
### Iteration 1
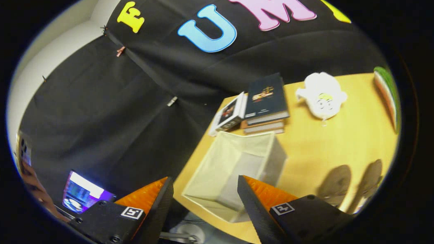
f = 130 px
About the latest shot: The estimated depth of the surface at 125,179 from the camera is 767 millimeters.
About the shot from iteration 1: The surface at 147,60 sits 966 millimeters from the camera.

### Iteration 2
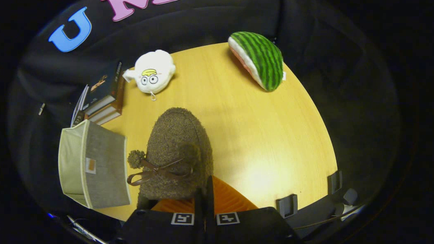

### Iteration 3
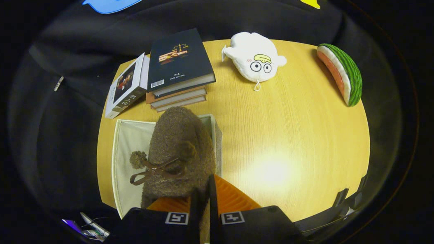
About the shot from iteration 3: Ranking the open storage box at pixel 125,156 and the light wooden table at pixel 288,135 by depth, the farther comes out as the light wooden table.
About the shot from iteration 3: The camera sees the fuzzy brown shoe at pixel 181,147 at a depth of 126 millimeters.
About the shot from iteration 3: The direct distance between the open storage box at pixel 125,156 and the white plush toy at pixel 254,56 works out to 420 millimeters.
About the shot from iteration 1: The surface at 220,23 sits 551 millimeters from the camera.
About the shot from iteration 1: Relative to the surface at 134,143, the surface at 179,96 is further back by 311 millimeters.
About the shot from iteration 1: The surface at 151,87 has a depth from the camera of 1076 millimeters.
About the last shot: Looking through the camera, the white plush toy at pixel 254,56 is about 317 millimeters away.
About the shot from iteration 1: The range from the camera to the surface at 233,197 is 399 millimeters.
